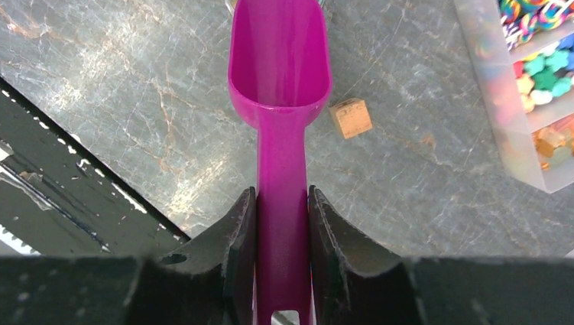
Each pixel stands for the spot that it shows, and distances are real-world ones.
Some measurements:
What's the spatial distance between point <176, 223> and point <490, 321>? around 14.3 inches
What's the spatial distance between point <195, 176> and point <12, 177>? around 7.0 inches
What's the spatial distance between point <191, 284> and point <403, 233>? around 15.3 inches
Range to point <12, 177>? around 12.9 inches
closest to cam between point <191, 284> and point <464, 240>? point <191, 284>
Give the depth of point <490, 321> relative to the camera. around 1.2 inches
